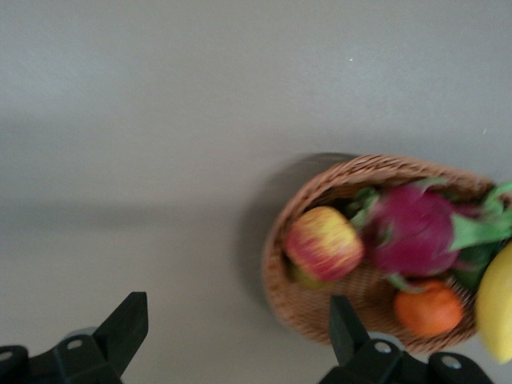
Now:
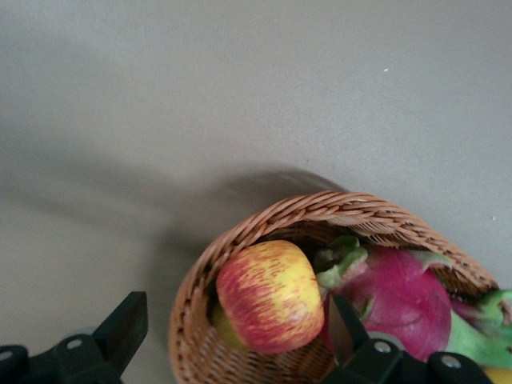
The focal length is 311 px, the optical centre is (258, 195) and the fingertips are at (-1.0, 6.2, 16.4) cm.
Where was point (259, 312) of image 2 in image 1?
[317, 254]
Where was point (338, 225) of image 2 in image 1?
[355, 183]
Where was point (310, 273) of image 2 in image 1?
[343, 220]
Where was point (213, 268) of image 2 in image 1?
[280, 240]
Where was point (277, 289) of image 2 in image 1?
[324, 237]
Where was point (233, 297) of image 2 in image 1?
[297, 252]
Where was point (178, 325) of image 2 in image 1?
[269, 284]
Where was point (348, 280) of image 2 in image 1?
[371, 217]
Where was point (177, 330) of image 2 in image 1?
[269, 288]
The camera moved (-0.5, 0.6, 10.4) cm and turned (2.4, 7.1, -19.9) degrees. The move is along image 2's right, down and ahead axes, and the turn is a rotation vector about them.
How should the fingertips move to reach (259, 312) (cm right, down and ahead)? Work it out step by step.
In image 1: (317, 254)
Lens distortion: small
With the camera's turn undone = (317, 254) rotated by (-2.4, -7.1, 19.9) degrees = (253, 277)
Disparity in y = 277 − 312 = -35 px
Pixels from centre = 277 − 195 = 82 px
Depth = (focal length × move down − pixels from centre × move ahead) / disparity = (311 × 0.6 − 82 × 10.4) / (-35) = (186.6 − 852.8) / (-35) = -666.2 / (-35) = 19.0 cm
Right of the camera = (x − centre x) × depth / focal length = (259 − 258) × 19.0 / 311 = 0.1 cm
Down from the camera = (y − centre y) × depth / focal length = (312 − 195) × 19.0 / 311 = 7.1 cm
Offset = (right, down, depth) − fingertips = (0.1, 7.1, 19.0) − (-1.0, 6.2, 16.4) = (1.1, 0.9, 2.6) cm
Would the fingertips close on that exact spot? no
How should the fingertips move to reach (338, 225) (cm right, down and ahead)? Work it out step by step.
In image 1: (355, 183)
Lens distortion: small
With the camera's turn undone = (355, 183) rotated by (-2.4, -7.1, 19.9) degrees = (311, 222)
Disparity in x = 311 − 338 = -27 px
Pixels from centre = 311 − 258 = 53 px
Depth = (focal length × move right − pixels from centre × move ahead) / disparity = (311 × (-0.5) − 53 × 10.4) / (-27) = (-155.5 − 551.2) / (-27) = -706.7 / (-27) = 26.2 cm
Right of the camera = (x − centre x) × depth / focal length = (338 − 258) × 26.2 / 311 = 6.7 cm
Down from the camera = (y − centre y) × depth / focal length = (225 − 195) × 26.2 / 311 = 2.5 cm
Offset = (right, down, depth) − fingertips = (6.7, 2.5, 26.2) − (-1.0, 6.2, 16.4) = (7.7, -3.7, 9.8) cm
Would the fingertips close on that exact spot? no
